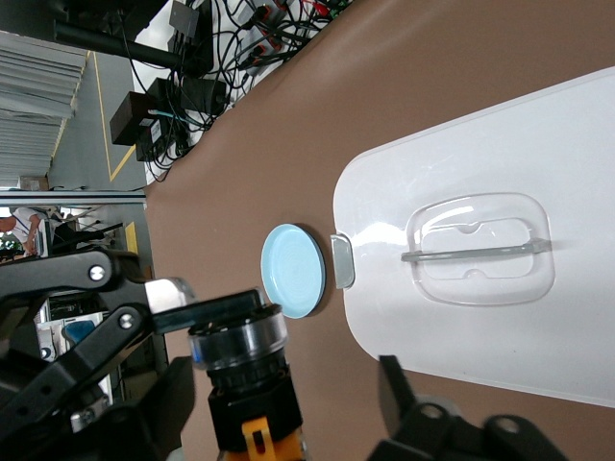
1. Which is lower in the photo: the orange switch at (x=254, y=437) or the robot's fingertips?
The orange switch at (x=254, y=437).
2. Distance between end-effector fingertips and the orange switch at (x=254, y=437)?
4.9 cm.
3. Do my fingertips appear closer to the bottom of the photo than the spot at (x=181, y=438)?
No.
